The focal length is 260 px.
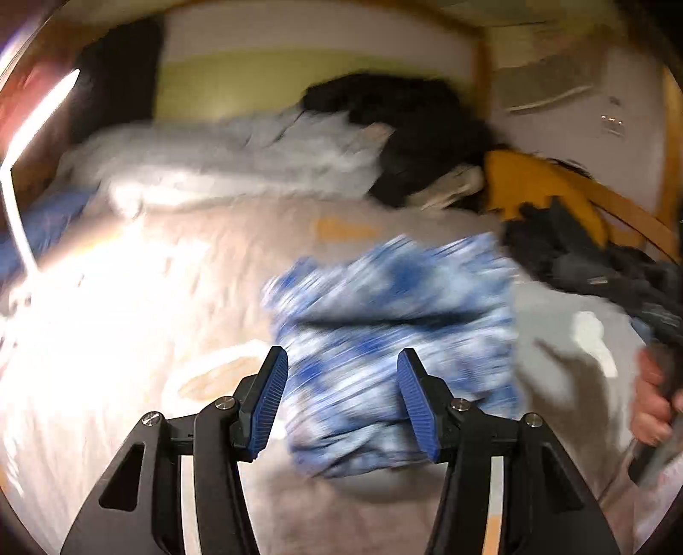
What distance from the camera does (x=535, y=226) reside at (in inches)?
16.89

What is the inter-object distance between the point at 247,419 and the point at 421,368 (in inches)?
2.68

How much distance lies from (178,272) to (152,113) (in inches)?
34.69

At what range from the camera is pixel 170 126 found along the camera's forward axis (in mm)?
666

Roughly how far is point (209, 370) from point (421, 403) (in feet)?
0.81

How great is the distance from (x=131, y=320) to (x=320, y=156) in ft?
2.27

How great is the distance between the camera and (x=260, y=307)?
13.45 inches

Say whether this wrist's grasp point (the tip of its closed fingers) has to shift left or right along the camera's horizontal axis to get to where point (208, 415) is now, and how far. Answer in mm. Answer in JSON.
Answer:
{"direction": "left", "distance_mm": 42}

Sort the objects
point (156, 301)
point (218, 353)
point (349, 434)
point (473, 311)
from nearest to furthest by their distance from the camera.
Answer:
point (349, 434), point (473, 311), point (218, 353), point (156, 301)

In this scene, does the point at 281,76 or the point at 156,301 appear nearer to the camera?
the point at 156,301

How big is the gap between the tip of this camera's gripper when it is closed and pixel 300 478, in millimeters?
133

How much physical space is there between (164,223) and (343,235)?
1.472ft

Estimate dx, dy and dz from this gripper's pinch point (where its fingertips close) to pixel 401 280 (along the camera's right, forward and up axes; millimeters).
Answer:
(34, 17, 38)

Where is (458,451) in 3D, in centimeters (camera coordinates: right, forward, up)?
(3.2, 5.6, -4.5)

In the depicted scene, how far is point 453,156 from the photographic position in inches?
25.72

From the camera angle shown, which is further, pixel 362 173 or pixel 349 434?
pixel 362 173

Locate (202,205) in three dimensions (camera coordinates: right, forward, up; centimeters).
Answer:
(-36.2, 58.7, 20.6)

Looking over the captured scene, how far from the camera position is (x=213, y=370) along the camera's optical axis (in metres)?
0.25

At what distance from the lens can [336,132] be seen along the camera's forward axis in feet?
2.52

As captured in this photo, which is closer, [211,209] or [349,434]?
[349,434]

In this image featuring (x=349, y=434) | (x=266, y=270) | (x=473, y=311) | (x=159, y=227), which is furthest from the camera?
(x=159, y=227)

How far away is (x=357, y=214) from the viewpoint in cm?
63.1

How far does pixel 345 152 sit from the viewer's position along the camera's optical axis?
2.413 feet

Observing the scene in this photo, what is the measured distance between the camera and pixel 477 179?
728 mm

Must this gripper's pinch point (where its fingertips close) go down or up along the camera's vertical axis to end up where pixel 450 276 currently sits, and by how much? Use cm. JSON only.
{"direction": "up", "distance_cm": 4.0}

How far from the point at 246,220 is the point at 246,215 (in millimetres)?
34

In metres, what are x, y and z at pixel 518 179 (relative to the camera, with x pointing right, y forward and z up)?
(0.599, 0.688, 0.358)
